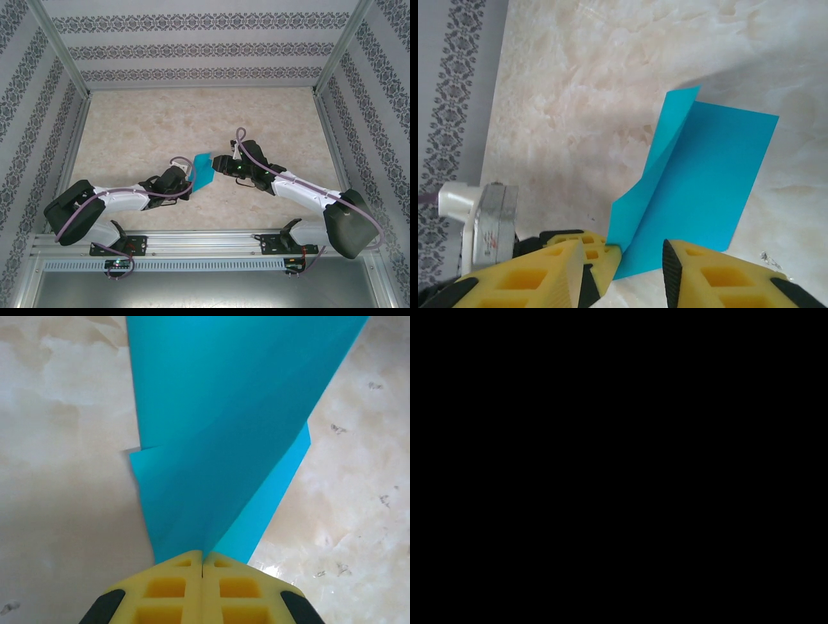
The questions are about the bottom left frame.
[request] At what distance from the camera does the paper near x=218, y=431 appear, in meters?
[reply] 0.125
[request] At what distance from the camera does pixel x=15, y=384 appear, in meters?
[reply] 0.097
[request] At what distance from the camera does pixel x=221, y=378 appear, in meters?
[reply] 0.131
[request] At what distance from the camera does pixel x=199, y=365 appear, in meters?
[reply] 0.127
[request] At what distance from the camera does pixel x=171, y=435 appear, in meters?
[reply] 0.116
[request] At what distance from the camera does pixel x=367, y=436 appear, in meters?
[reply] 0.163
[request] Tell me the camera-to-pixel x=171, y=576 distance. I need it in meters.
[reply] 0.072
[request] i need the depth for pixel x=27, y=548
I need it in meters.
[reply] 0.090
